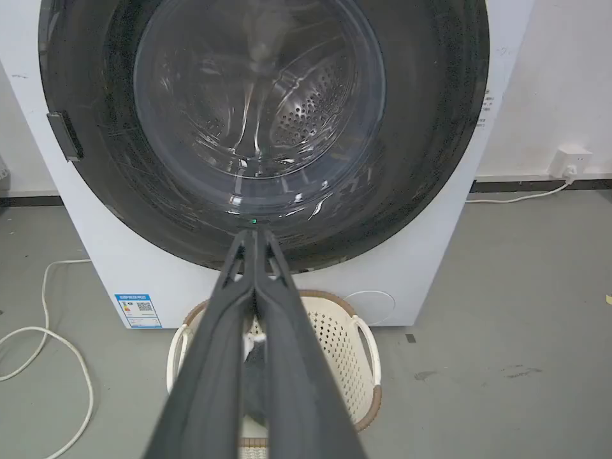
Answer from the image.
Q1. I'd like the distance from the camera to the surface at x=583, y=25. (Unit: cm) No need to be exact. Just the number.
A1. 87

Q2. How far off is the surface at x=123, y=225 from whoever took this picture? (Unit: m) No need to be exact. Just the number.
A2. 0.47

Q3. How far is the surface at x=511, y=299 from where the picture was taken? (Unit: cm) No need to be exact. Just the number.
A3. 79

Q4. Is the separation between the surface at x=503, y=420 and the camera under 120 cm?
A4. Yes.

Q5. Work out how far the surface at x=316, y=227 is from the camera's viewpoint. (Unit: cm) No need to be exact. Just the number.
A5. 44

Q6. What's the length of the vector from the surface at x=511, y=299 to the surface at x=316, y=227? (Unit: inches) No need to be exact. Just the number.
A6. 24

